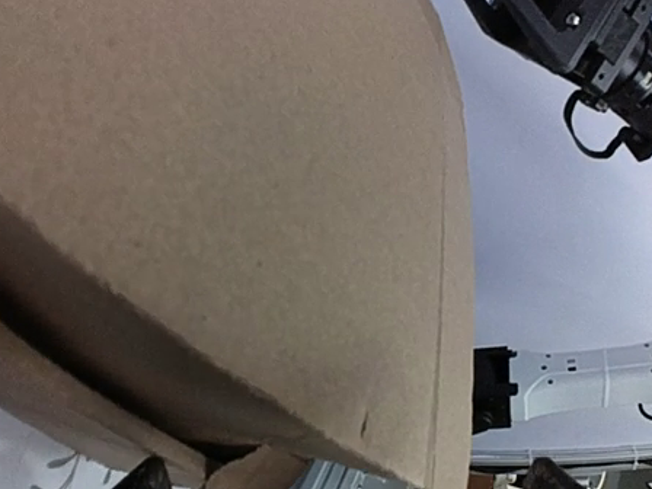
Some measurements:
**Question:** Which sits in front relative to the camera, the spot at (171,147) or the spot at (489,243)?
**Answer:** the spot at (171,147)

**Question:** Depth estimate for the spot at (533,77), please.
**Answer:** 59.2 centimeters

**Question:** How far away from the viewer does the spot at (553,334) sit?
**Answer:** 66.0 centimeters

**Question:** Please compute the straight-line distance between the spot at (553,334) and the spot at (491,367).
**Answer:** 23.5 centimeters

**Question:** Which is closer to where the photo was taken from, the spot at (402,437) or the spot at (517,96)?
**Answer:** the spot at (402,437)

**Question:** What's the depth to the spot at (491,367)?
**Answer:** 48.6 centimeters

**Question:** how far is it the spot at (171,147) to the spot at (517,96)
**Answer:** 62.6 centimeters

